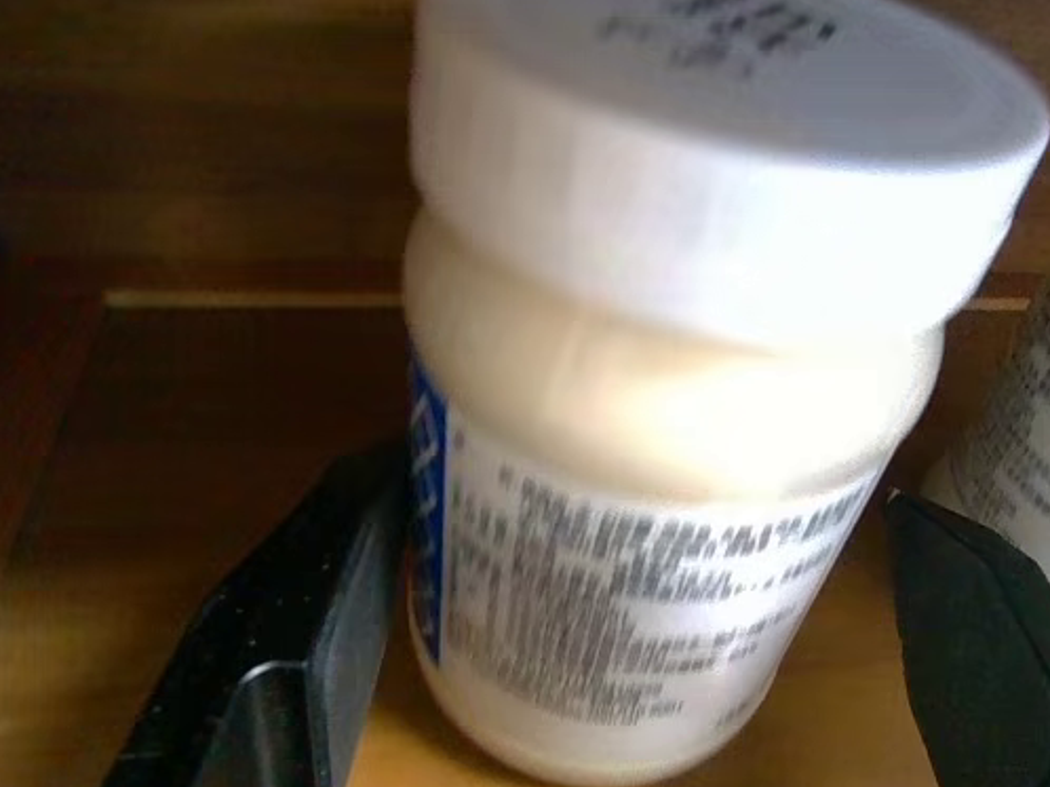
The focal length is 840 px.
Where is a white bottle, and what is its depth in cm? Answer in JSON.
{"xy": [722, 178], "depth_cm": 5.9}
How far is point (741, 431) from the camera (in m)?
0.074
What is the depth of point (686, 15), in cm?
7.8
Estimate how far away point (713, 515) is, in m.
0.078
